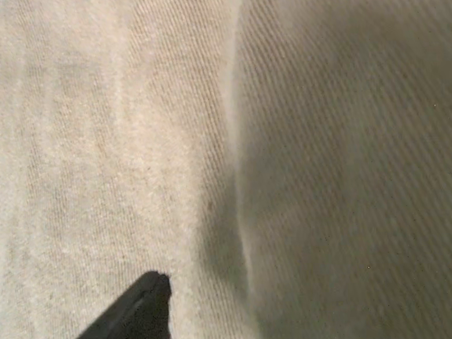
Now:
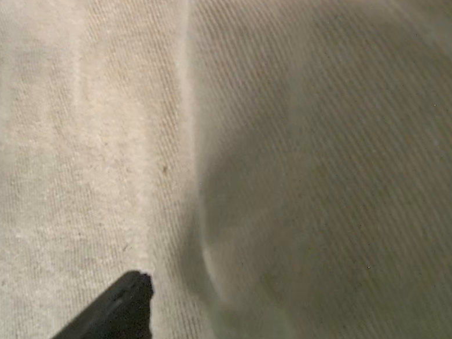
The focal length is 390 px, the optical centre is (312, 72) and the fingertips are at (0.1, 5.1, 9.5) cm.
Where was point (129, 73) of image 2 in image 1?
[172, 99]
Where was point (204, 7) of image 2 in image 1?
[251, 45]
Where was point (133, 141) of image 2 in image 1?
[177, 169]
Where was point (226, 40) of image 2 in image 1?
[275, 84]
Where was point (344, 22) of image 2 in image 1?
[415, 83]
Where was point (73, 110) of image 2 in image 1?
[115, 129]
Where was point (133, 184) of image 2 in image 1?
[176, 213]
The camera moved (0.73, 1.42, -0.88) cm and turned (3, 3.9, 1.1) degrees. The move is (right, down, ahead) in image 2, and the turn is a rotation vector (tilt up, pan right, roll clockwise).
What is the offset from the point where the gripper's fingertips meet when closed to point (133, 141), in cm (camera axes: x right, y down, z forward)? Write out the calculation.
Match in image 1: (177, 169)
Lens distortion: small
With the camera's turn undone = (177, 169) rotated by (-3, -3.9, -1.1) degrees = (146, 197)
Disparity in y = 197 - 141 = 56 px
Pixels from centre = 197 - 72 = 125 px
Depth = (focal length * move down - pixels from centre * move ahead) / disparity = (390 * 1.42 - 125 * (-0.88)) / 56 = (553.8 - (-110)) / 56 = 663.8 / 56 = 11.9 cm
Right of the camera = (x - centre x) * depth / focal length = (133 - 312) * 11.9 / 390 = -5.5 cm
Down from the camera = (y - centre y) * depth / focal length = (141 - 72) * 11.9 / 390 = 2.1 cm
Offset = (right, down, depth) - fingertips = (-5.5, 2.1, 11.9) - (0.1, 5.1, 9.5) = (-5.6, -3.0, 2.4) cm
Between the fingers? no
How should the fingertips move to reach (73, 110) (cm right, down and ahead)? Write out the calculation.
Match in image 1: (115, 129)
Lens distortion: small
With the camera's turn undone = (115, 129) rotated by (-3, -3.9, -1.1) degrees = (80, 157)
Disparity in y = 157 - 110 = 47 px
Pixels from centre = 157 - 72 = 85 px
Depth = (focal length * move down - pixels from centre * move ahead) / disparity = (390 * 1.42 - 85 * (-0.88)) / 47 = (553.8 - (-74.8)) / 47 = 628.6 / 47 = 13.4 cm
Right of the camera = (x - centre x) * depth / focal length = (73 - 312) * 13.4 / 390 = -8.2 cm
Down from the camera = (y - centre y) * depth / focal length = (110 - 72) * 13.4 / 390 = 1.3 cm
Offset = (right, down, depth) - fingertips = (-8.2, 1.3, 13.4) - (0.1, 5.1, 9.5) = (-8.3, -3.8, 3.9) cm
Between the fingers? no
